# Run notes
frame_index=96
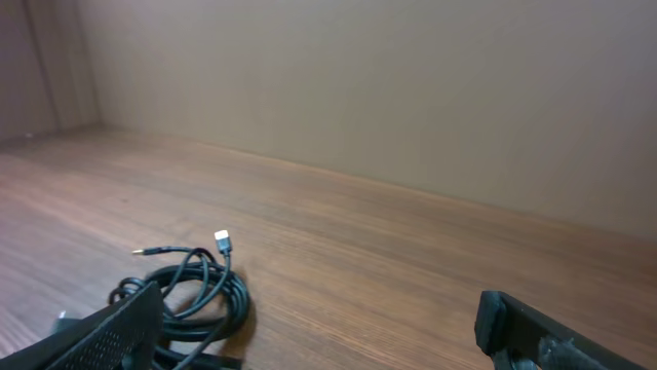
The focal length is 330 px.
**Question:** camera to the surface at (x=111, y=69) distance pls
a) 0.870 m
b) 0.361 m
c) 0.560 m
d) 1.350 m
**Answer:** a

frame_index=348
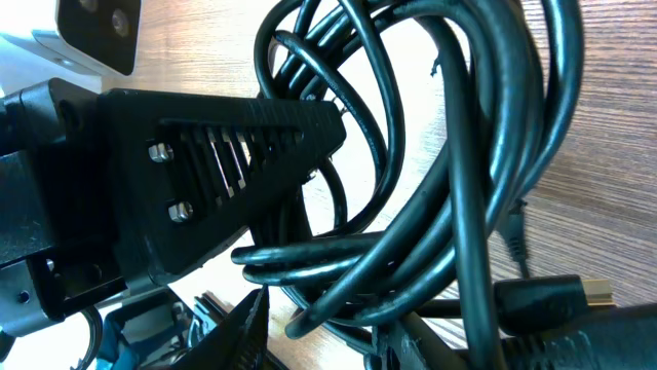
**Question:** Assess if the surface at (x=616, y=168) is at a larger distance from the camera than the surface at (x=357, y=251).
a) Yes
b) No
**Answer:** a

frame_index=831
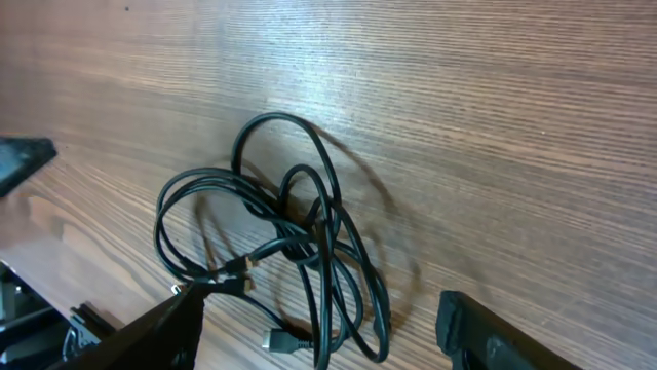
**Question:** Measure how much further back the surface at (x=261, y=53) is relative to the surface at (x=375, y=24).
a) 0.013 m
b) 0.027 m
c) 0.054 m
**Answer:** c

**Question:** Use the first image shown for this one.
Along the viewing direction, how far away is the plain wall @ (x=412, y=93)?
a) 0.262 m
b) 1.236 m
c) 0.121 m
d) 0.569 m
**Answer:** d

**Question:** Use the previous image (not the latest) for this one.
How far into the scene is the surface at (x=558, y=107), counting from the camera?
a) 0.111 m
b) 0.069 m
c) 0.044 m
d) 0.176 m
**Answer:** b

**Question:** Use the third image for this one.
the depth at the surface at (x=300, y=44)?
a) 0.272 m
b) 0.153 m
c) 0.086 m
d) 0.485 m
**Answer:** a

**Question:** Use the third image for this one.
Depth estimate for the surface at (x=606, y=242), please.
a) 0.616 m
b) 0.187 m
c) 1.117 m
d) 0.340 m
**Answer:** b

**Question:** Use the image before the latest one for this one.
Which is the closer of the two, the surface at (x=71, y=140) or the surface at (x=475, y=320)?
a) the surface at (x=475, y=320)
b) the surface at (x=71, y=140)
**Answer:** a

